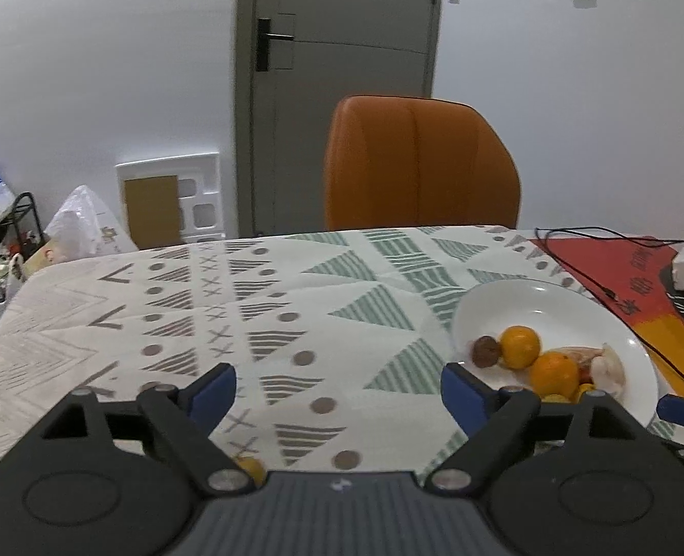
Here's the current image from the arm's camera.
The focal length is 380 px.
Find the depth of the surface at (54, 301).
approximately 13.2 inches
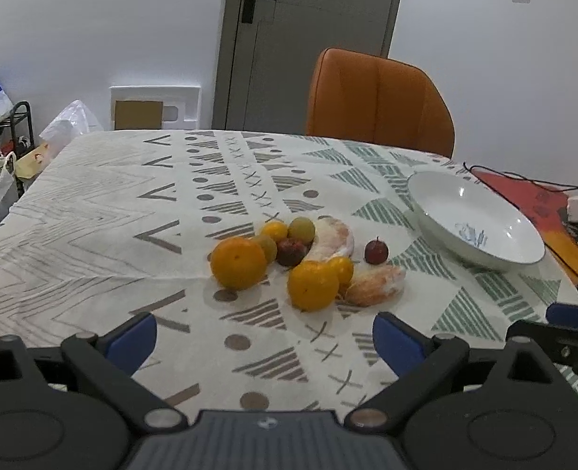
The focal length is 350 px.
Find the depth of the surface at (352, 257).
approximately 13.3 inches
